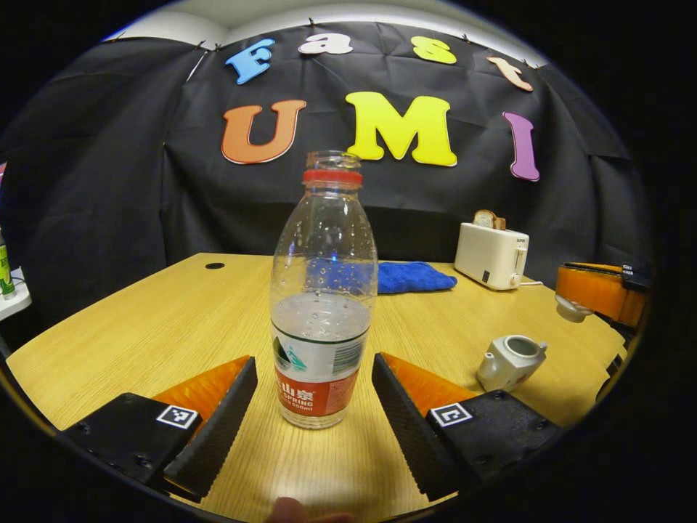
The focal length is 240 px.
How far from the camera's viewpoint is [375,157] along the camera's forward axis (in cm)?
55.2

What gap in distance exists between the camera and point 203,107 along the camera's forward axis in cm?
50.1

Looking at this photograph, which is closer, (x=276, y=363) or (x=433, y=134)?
(x=276, y=363)

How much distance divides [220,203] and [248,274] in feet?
0.983

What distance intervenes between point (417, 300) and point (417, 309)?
3.7cm

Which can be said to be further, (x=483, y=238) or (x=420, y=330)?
(x=483, y=238)

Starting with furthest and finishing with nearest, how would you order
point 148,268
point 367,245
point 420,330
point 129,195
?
point 148,268 > point 129,195 > point 420,330 > point 367,245

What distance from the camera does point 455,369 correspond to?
0.199 m

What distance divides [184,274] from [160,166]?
46.0 centimetres

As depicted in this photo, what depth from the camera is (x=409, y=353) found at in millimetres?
229

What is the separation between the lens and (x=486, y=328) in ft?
0.922

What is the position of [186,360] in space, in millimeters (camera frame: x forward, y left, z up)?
(169, 160, -116)

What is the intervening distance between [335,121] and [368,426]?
2.403 ft

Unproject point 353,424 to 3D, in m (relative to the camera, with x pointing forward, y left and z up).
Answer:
(0.133, -0.010, -0.140)

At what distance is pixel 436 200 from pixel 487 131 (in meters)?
0.350

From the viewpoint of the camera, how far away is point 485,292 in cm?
41.9

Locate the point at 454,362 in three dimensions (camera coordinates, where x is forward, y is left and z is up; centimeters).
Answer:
(21.1, -12.0, -12.3)

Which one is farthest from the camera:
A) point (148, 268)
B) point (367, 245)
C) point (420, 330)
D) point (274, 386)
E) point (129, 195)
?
point (148, 268)

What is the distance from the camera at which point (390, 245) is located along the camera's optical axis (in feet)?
1.988

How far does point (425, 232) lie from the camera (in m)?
0.595

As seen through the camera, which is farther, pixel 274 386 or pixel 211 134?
pixel 211 134

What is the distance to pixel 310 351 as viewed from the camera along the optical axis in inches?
3.94

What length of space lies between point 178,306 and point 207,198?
0.444m
